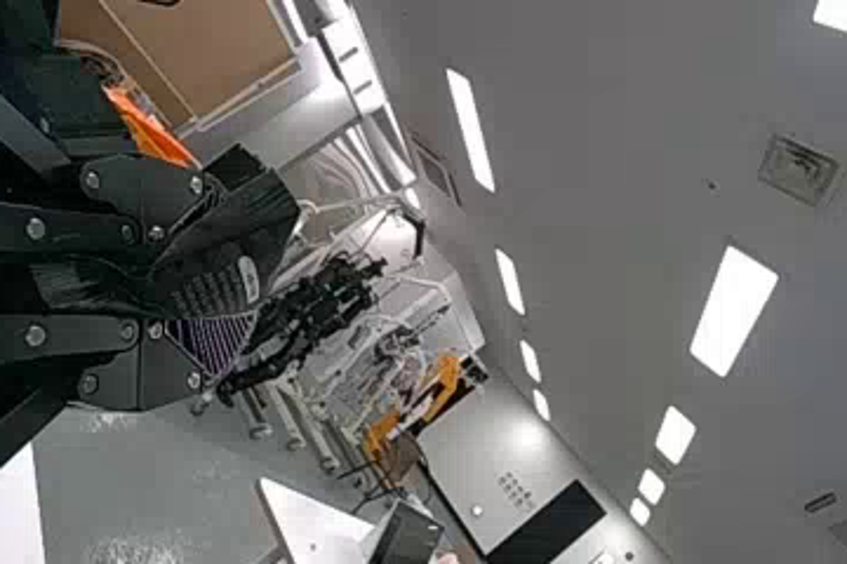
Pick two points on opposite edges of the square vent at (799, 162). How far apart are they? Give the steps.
Physical size ~ 20.6 cm
Edge pixels: (786, 191), (808, 146)
Size in the image = sqrt((808 - 786)**2 + (191 - 146)**2) = 50 px
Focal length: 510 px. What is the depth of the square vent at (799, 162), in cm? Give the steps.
Distance from the camera = focal length * physical size / size in the image = 510 * 20.6 / 50 = 210.1 cm
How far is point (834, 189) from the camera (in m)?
1.93
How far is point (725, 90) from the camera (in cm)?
208.1
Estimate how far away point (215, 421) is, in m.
2.96
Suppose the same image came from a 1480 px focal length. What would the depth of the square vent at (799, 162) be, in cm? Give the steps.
Distance from the camera = focal length * physical size / size in the image = 1480 * 20.6 / 50 = 609.8 cm
